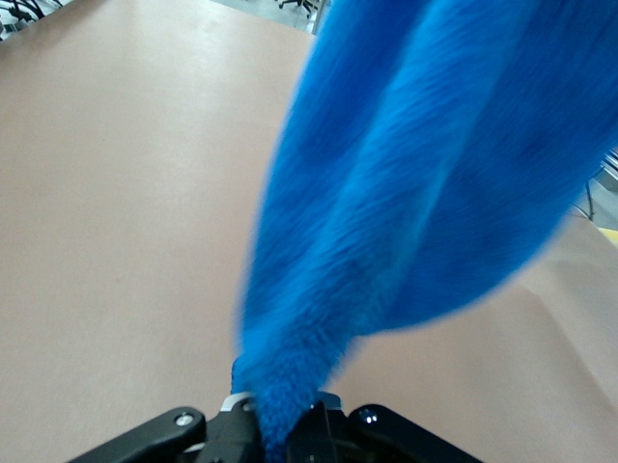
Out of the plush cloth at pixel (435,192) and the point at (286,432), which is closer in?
point at (286,432)
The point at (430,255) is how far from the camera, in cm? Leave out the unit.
14.5
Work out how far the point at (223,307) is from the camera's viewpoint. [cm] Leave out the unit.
38.1
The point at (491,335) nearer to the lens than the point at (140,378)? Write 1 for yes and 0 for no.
0
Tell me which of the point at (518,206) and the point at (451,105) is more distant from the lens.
point at (518,206)
